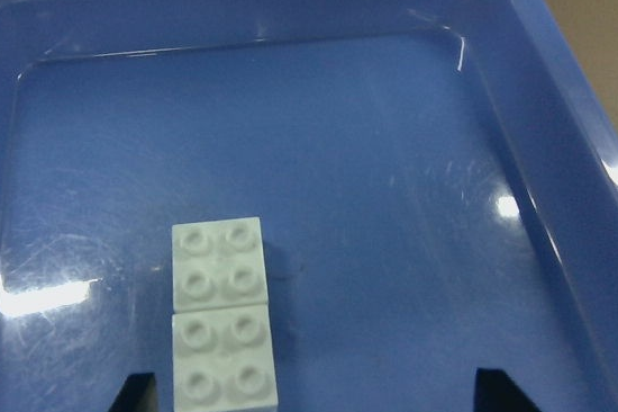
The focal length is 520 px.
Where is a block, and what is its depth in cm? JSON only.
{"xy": [223, 360], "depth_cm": 16.7}
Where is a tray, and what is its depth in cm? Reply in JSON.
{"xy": [392, 105], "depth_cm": 24.3}
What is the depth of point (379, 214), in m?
0.215
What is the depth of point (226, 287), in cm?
17.8
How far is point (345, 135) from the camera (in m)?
0.234
